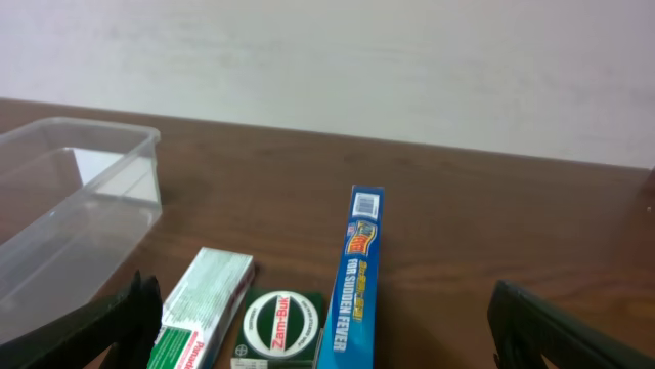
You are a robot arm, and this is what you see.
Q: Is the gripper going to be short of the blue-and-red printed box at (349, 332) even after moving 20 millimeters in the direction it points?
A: yes
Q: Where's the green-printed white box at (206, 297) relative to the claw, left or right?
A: Looks like left.
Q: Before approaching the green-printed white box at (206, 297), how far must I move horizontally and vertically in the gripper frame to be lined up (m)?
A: The gripper should go 0.094 meters left and 0.119 meters down.
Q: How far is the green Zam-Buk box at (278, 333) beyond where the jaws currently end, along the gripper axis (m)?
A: 0.103 meters from the fingertips.
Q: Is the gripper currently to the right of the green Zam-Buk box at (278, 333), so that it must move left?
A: yes
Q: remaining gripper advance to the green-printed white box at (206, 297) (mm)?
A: About 127 millimeters.
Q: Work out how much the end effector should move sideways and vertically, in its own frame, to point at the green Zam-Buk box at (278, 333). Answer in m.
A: To line the gripper up with the green Zam-Buk box at (278, 333) in its own frame, it should move 0.034 meters left and 0.129 meters down.
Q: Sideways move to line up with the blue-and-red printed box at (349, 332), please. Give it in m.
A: My estimate is 0.012 meters right.
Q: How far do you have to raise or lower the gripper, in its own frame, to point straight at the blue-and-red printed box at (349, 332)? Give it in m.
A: Move the gripper 0.056 meters down.
